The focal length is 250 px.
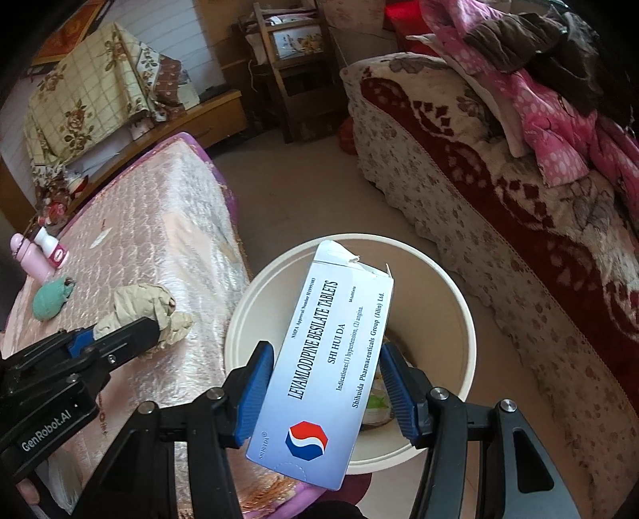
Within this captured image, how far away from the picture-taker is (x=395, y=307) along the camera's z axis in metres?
0.361

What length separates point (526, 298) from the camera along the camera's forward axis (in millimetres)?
354

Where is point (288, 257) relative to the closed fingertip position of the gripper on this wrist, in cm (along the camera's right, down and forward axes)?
(-4.3, -6.5, 16.4)

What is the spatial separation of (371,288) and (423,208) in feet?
1.899

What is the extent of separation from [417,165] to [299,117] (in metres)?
0.881

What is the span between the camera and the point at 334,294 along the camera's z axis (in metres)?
0.121

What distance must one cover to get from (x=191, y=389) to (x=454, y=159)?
50.9cm

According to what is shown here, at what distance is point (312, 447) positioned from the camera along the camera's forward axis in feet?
0.280

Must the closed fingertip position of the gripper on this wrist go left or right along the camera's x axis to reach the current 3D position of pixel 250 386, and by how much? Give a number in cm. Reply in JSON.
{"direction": "left", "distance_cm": 2.8}

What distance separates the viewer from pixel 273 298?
305 millimetres

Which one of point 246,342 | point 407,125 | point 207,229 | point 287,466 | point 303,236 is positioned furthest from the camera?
point 303,236

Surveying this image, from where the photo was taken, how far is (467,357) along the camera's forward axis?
0.652 ft

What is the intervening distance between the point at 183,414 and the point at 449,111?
55.3cm

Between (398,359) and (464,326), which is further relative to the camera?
(464,326)

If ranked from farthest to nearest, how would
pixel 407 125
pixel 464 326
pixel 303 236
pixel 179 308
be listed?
pixel 303 236 → pixel 407 125 → pixel 464 326 → pixel 179 308

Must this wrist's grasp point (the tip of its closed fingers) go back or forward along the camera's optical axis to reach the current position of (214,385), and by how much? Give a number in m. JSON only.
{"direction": "forward", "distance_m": 0.046}

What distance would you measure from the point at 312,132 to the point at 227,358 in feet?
4.264

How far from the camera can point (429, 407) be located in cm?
7.0

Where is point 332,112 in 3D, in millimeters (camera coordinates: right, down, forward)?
(52, -928, 1119)

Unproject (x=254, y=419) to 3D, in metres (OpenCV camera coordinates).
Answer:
(-0.026, 0.053, 0.080)

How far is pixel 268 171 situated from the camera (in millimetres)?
1110

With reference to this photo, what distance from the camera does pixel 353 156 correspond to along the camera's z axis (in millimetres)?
1047

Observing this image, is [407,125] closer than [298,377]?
No

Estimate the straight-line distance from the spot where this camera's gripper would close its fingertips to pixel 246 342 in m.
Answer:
0.171

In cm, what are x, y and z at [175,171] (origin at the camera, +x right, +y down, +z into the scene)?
(-27.5, -20.4, 36.3)

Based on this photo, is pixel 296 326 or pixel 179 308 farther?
pixel 179 308

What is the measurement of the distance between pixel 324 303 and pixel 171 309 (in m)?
0.099
